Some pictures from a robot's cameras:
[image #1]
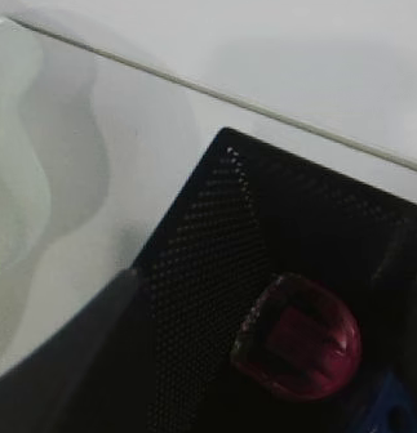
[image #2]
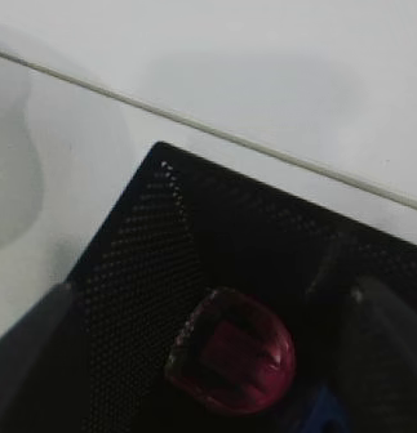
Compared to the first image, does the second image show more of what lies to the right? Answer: Yes.
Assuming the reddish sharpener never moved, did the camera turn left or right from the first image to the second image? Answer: Right.
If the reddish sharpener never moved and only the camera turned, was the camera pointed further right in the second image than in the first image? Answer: Yes.
